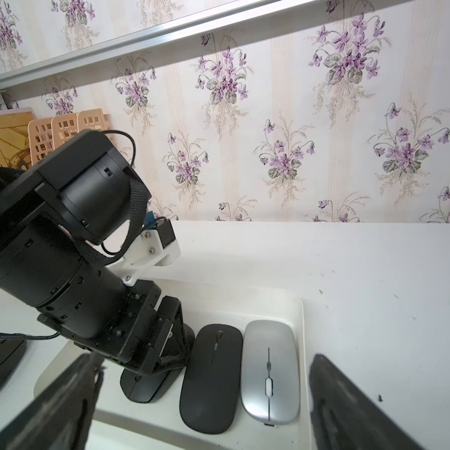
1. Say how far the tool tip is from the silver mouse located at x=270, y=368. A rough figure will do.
20 centimetres
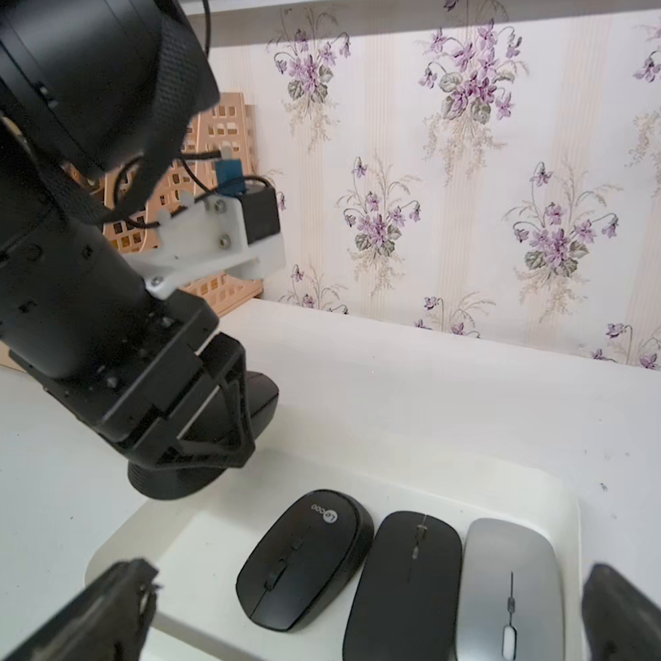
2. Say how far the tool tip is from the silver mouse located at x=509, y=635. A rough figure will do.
21 centimetres
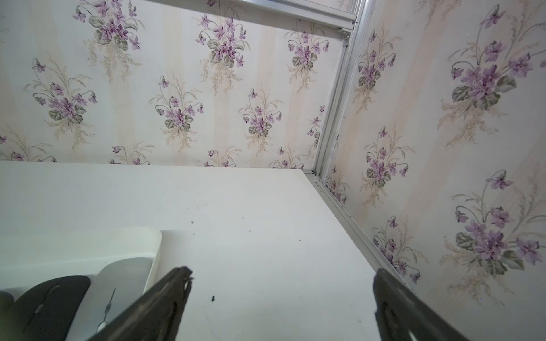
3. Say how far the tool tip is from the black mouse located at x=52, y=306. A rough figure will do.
26 centimetres
